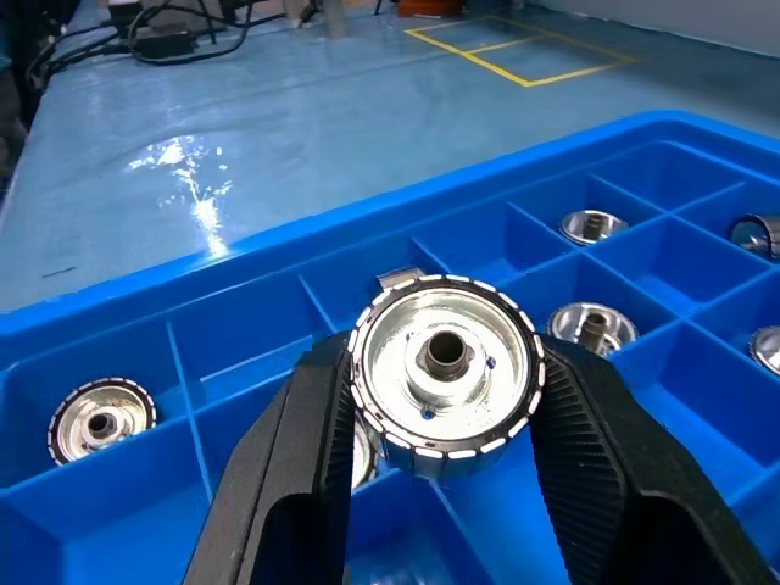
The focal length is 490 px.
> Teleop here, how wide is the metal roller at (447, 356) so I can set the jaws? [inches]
About 1.3 inches.
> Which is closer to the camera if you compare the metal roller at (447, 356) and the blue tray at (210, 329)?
Going with the metal roller.
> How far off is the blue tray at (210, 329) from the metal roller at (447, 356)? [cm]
Looks like 12.6 centimetres.
